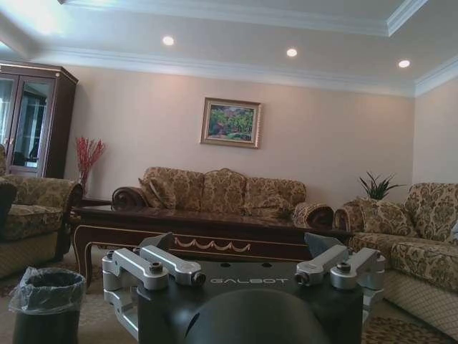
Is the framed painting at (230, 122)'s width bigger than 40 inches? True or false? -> False.
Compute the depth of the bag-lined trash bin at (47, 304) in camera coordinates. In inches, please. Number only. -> 38.9
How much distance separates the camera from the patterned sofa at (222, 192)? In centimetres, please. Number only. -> 337.9
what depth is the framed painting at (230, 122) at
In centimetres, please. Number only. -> 375.9
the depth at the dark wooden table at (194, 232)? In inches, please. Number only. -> 64.5
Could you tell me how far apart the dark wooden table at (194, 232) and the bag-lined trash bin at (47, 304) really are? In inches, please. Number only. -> 31.6
